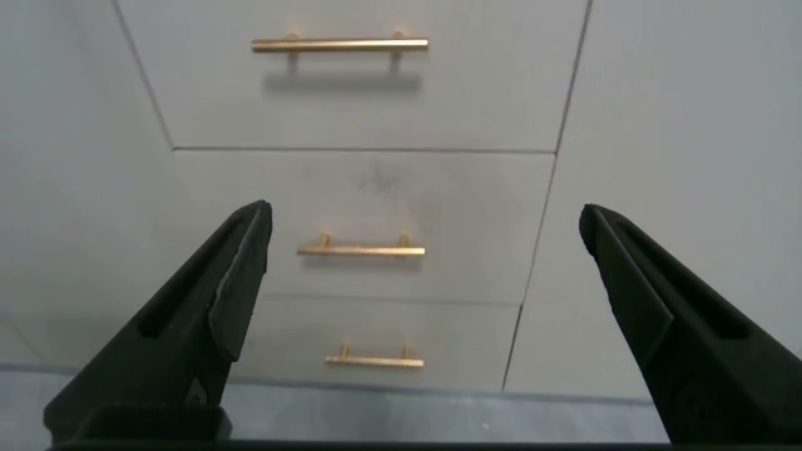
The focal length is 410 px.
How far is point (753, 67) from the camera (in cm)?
35.1
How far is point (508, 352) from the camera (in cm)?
66.0
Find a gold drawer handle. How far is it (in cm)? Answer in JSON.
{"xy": [407, 362], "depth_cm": 65.6}
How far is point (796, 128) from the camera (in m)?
0.39
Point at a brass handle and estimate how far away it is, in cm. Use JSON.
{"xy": [291, 44], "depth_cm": 33.5}
